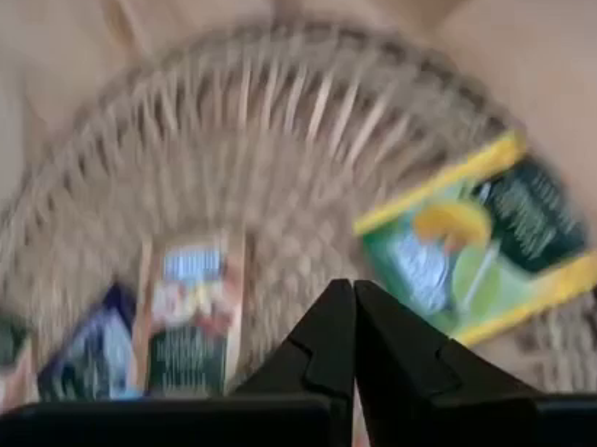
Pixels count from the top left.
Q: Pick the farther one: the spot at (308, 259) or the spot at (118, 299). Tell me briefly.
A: The spot at (118, 299) is further away.
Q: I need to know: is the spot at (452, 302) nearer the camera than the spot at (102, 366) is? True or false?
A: true
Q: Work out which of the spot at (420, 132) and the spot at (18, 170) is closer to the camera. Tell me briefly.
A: The spot at (420, 132) is closer.
